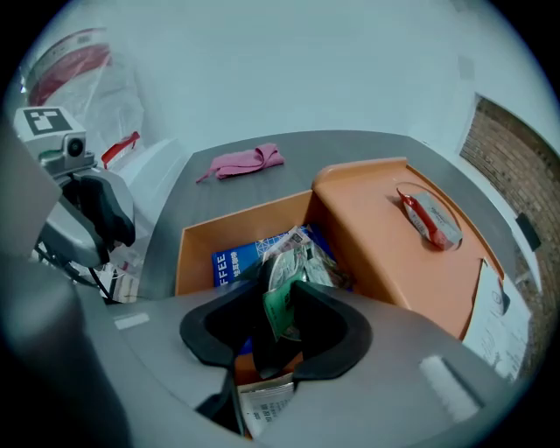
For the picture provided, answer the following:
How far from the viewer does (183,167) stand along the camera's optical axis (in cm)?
33.5

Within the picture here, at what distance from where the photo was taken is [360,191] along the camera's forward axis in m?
0.10

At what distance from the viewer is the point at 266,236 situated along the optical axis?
0.455 ft

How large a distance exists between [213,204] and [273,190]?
0.345 ft

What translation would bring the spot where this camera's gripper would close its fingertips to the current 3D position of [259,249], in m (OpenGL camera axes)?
(-0.013, 0.021, -0.026)

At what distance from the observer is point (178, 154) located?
1.021 feet

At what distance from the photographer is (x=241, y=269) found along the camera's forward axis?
12.2 cm

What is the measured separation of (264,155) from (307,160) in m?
0.10

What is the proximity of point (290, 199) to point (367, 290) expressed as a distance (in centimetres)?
9.3

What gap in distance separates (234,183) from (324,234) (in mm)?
194

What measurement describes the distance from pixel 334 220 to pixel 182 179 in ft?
1.18

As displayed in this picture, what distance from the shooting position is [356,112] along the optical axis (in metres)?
0.42

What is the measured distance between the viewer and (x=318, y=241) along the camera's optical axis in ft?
0.43

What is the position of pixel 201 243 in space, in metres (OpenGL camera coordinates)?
(-0.076, -0.025, -0.118)

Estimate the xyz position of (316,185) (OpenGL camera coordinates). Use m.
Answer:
(0.031, 0.028, -0.107)

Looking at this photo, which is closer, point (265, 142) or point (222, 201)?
point (222, 201)

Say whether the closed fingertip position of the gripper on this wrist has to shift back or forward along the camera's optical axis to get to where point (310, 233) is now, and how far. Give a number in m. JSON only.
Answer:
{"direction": "forward", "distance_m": 0.031}

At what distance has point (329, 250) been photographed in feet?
0.40

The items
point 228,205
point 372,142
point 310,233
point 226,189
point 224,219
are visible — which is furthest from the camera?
point 372,142

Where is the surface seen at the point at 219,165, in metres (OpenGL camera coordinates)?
(-0.127, 0.112, -0.257)

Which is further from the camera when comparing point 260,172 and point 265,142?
point 265,142

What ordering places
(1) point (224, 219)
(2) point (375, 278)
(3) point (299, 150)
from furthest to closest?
(3) point (299, 150) > (1) point (224, 219) > (2) point (375, 278)

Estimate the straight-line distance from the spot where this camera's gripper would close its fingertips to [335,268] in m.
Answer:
0.06

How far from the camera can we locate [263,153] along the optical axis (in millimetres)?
247

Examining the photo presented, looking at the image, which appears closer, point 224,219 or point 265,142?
point 224,219

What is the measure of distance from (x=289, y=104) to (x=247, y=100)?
144 mm

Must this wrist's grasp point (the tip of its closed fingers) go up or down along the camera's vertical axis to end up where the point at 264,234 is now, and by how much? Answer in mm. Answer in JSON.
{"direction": "up", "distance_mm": 36}
